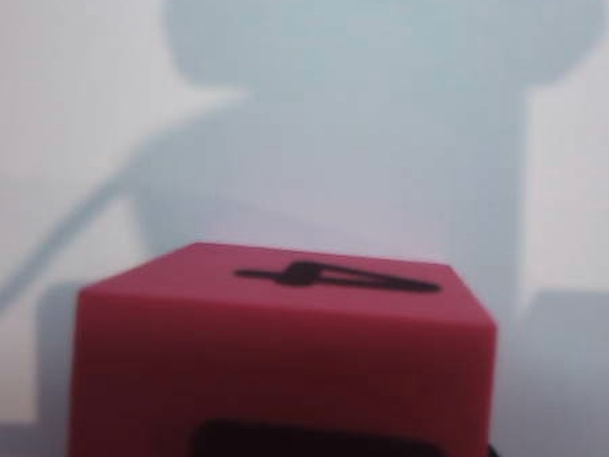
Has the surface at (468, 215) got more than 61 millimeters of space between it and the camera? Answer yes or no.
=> yes
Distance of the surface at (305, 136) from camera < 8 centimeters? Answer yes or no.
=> no
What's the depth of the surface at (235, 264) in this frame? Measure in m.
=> 0.103
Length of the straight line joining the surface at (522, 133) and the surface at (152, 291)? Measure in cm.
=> 7.6
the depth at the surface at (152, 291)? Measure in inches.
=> 3.2
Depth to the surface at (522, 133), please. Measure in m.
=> 0.116
